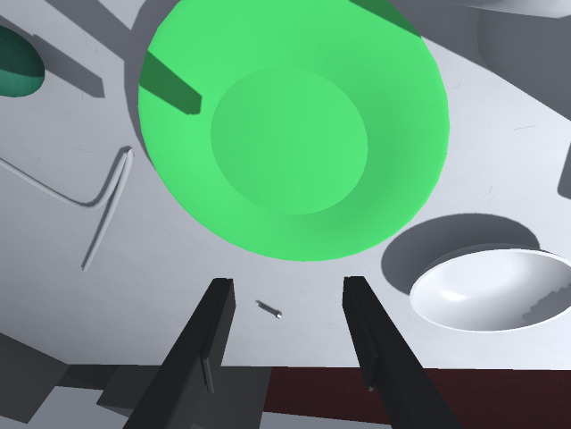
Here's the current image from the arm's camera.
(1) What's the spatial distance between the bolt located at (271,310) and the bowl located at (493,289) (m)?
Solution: 0.25 m
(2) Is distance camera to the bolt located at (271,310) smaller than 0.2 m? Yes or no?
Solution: no
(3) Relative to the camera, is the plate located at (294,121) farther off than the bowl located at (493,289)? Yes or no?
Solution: no
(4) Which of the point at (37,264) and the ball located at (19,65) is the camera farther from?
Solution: the point at (37,264)
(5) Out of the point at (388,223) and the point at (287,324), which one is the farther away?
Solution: the point at (287,324)
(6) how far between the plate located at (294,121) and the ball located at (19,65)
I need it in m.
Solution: 0.18 m
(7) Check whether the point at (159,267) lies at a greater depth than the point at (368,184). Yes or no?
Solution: yes
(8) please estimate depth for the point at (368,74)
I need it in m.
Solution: 0.15 m
